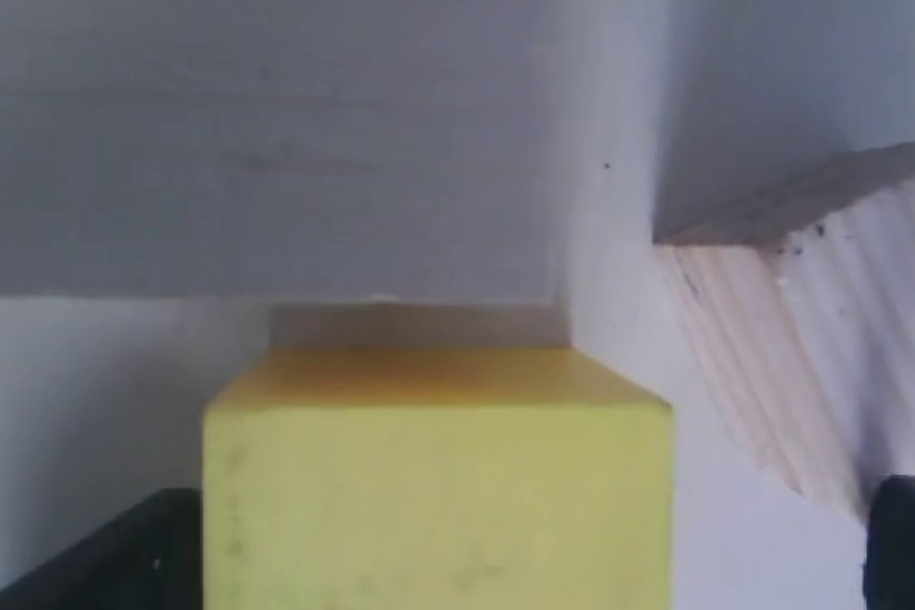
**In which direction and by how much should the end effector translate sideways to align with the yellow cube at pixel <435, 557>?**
1.4 cm left.

